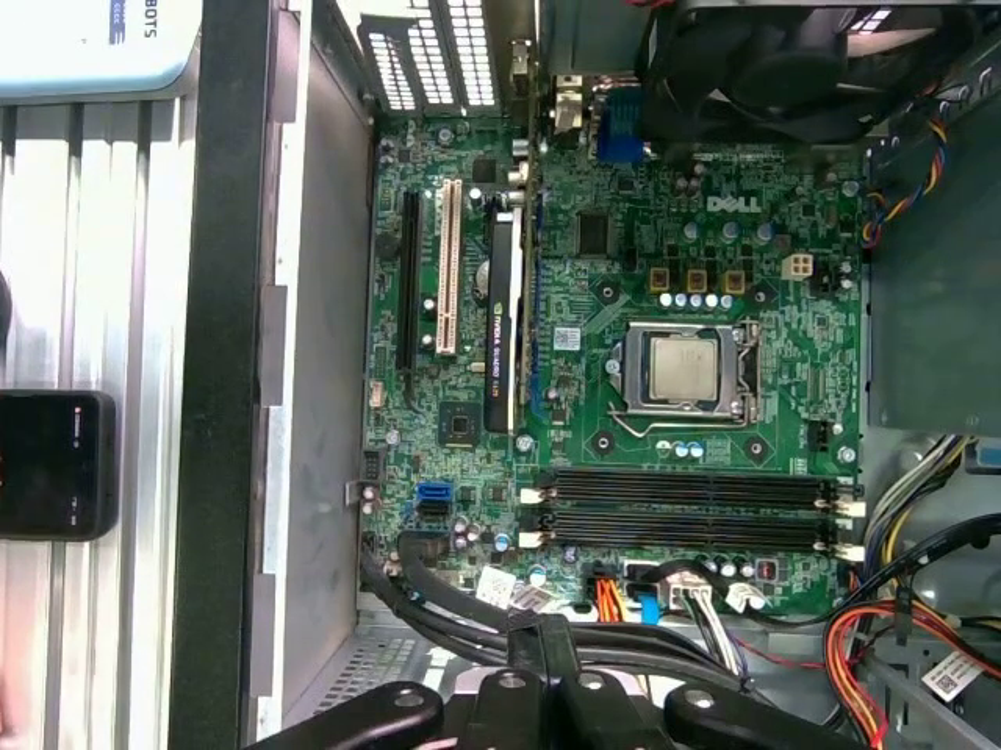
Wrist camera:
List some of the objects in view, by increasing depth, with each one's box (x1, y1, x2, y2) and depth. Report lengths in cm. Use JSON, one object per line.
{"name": "black cooling fan", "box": [638, 5, 982, 144], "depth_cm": 20.9}
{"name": "silver CPU processor", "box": [607, 320, 760, 423], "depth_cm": 30.2}
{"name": "green motherboard", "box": [363, 119, 862, 614], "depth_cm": 30.6}
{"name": "black smartphone", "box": [0, 391, 119, 541], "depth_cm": 32.6}

